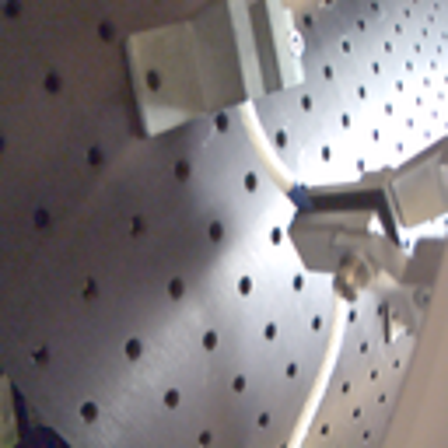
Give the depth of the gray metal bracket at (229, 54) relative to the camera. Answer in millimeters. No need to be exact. 122
